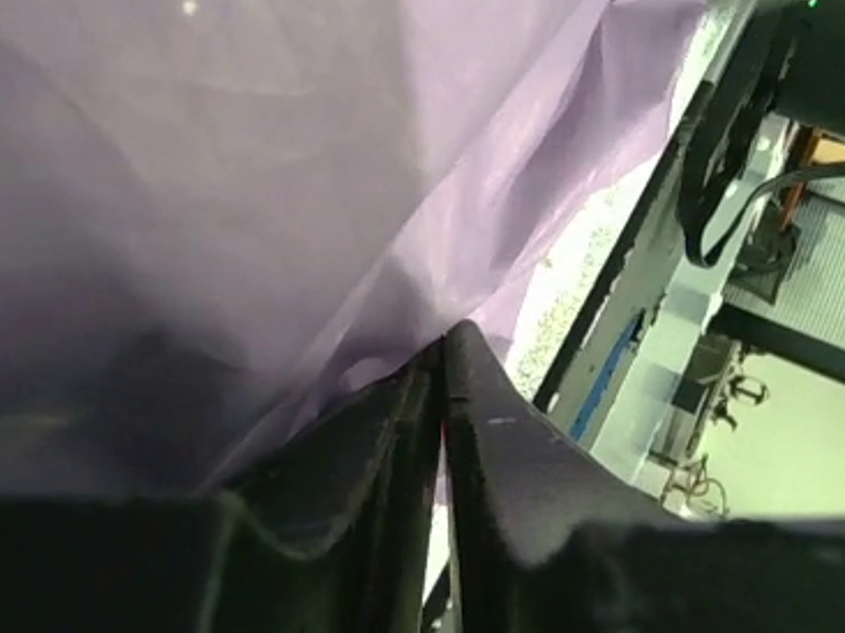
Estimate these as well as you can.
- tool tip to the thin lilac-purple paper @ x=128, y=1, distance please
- about 0.089 m
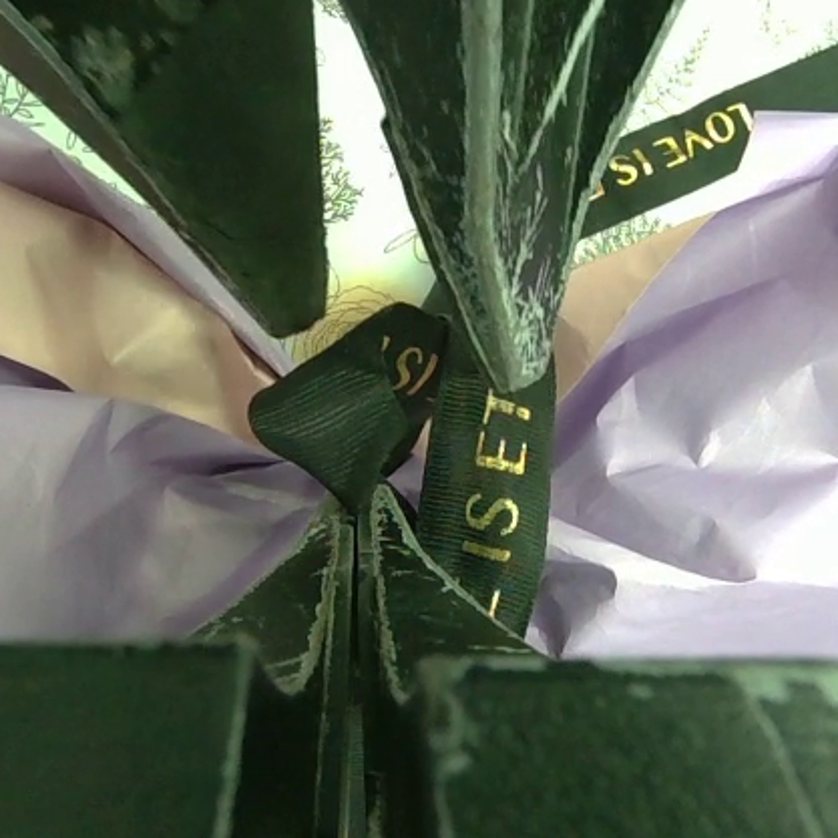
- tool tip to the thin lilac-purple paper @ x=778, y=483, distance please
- about 0.083 m
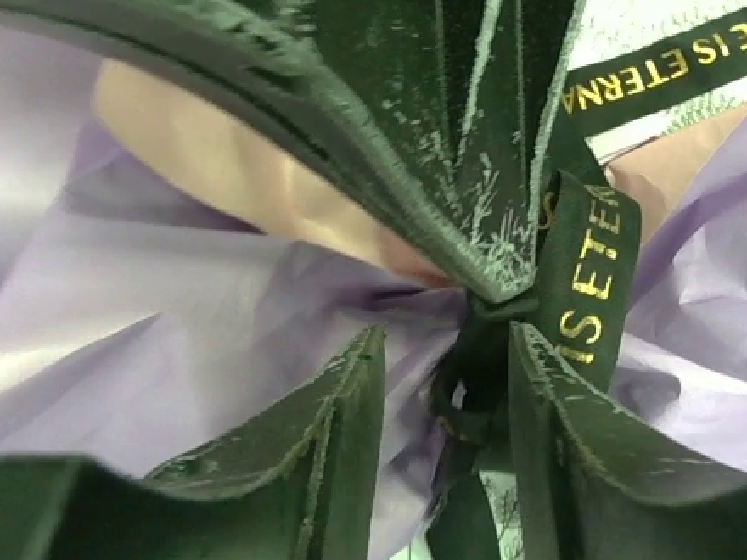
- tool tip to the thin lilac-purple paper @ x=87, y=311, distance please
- about 0.071 m
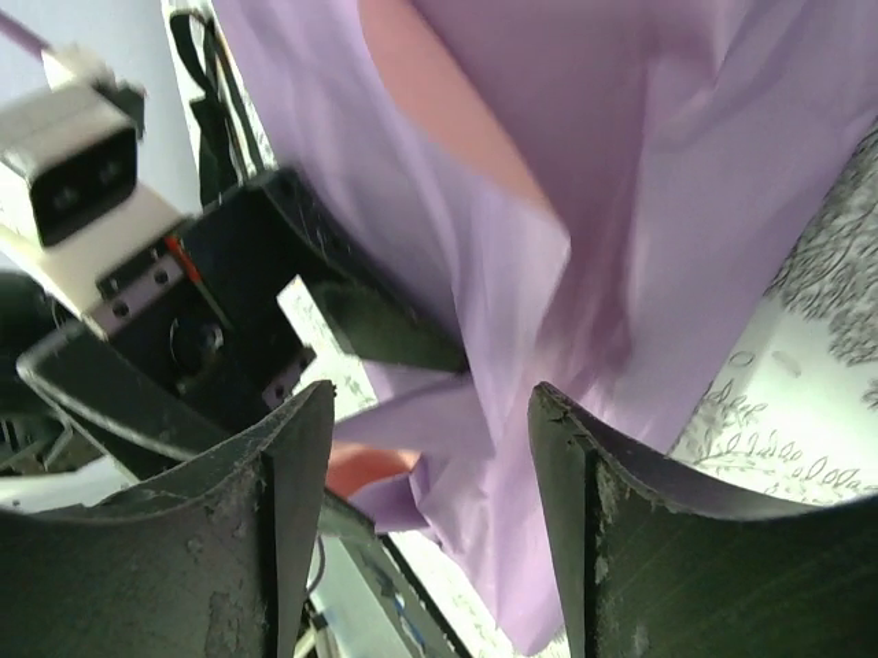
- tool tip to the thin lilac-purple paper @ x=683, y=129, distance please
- about 0.099 m
